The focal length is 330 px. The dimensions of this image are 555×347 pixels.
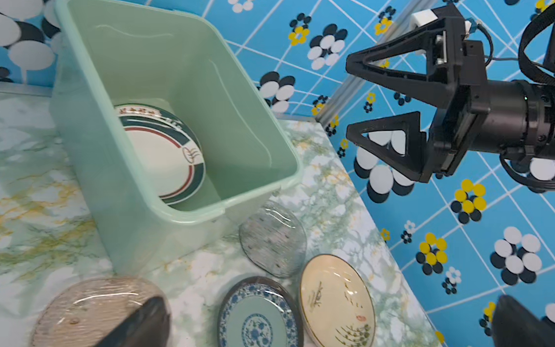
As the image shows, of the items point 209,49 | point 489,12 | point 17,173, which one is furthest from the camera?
point 489,12

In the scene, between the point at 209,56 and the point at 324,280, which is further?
the point at 324,280

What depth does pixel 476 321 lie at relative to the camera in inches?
29.91

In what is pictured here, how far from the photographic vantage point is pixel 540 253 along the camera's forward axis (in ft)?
2.135

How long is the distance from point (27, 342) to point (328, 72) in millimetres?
773

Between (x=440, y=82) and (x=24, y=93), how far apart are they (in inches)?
24.99

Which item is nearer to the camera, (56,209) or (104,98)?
(104,98)

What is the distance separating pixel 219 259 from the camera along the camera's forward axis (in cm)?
60.2

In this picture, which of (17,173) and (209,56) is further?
(209,56)

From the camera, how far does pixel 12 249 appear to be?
1.536ft

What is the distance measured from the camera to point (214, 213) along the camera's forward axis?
1.336 feet

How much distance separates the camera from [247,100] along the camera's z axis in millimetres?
600

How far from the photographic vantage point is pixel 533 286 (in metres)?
0.666

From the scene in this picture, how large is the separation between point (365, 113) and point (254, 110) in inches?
19.21

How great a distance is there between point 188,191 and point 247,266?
0.161 metres

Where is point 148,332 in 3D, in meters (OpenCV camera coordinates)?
(-0.032, 0.037, 0.098)

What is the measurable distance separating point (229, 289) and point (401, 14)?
75.0 centimetres

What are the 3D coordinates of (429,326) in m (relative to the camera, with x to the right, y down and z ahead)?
(0.365, 0.333, 0.787)

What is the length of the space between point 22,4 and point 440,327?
1.022 meters

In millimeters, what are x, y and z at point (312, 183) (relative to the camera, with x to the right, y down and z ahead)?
(96, 19, 848)

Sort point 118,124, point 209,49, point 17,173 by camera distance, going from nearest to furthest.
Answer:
point 118,124, point 17,173, point 209,49

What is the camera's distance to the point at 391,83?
0.762 ft

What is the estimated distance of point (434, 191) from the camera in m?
0.818
